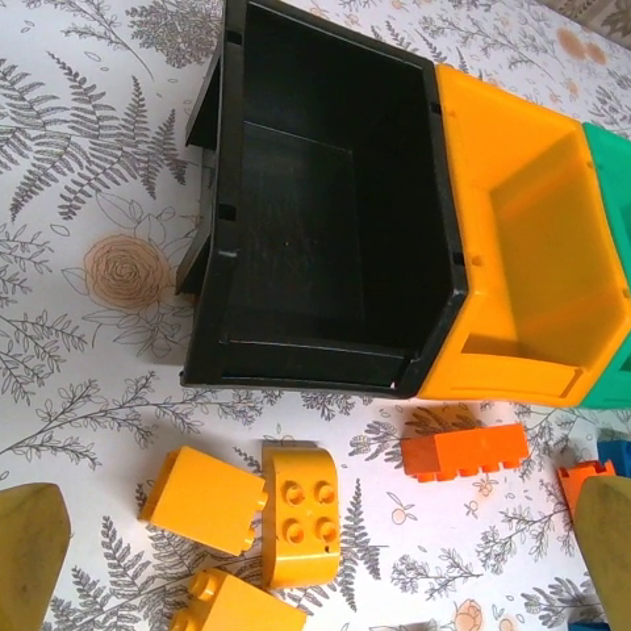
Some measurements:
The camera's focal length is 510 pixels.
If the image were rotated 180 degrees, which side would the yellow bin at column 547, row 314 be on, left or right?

left

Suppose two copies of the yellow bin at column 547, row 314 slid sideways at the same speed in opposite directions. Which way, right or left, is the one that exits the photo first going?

right

